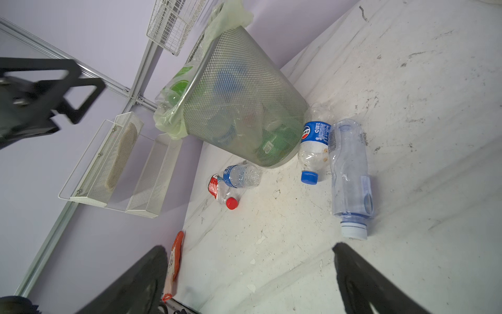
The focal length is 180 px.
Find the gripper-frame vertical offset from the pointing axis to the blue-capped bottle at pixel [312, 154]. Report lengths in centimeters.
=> down 7.0
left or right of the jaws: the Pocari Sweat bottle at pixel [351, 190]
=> right
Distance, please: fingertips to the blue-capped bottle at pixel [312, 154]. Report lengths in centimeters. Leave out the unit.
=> 28.1
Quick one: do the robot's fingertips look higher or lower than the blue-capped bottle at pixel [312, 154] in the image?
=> lower
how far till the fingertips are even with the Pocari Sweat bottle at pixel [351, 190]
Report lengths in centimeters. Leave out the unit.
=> 14.5
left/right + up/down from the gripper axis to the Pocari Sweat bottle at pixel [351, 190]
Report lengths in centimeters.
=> right 15.5, down 7.7
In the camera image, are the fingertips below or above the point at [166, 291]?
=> above
